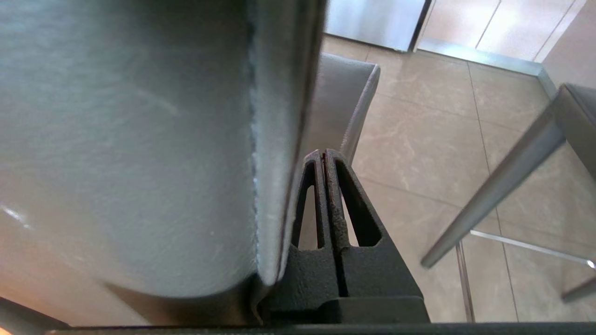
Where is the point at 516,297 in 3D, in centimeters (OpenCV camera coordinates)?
(60.6, 36.3, 82.9)

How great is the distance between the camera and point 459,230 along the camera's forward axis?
66.8 centimetres

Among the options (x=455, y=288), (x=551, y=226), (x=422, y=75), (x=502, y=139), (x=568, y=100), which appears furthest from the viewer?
(x=422, y=75)

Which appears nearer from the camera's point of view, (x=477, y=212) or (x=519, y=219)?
(x=477, y=212)

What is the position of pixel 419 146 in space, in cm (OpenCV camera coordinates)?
(50.7, -9.4, 126.7)

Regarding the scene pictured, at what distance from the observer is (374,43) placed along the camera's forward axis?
188.6 centimetres

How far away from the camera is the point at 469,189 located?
1.12m

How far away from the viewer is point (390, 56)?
1.88 metres

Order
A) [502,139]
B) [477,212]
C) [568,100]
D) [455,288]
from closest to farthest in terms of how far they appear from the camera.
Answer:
1. [568,100]
2. [477,212]
3. [455,288]
4. [502,139]

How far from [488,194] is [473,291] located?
408 millimetres

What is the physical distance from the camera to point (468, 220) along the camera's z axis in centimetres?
63.7

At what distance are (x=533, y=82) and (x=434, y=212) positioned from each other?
145.0 cm

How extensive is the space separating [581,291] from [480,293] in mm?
307

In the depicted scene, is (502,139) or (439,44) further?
(439,44)

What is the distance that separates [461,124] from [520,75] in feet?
2.77

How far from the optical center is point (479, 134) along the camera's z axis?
1.38 meters

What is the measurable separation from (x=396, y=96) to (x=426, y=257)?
951mm

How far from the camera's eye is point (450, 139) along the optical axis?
52.14 inches

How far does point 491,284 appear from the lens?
0.85 m

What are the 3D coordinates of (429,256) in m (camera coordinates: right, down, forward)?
(0.356, 0.242, 0.820)

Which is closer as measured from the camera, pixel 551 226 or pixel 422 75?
pixel 551 226

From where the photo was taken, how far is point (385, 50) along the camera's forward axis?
1.92 metres

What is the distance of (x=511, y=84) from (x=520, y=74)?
16.6 centimetres
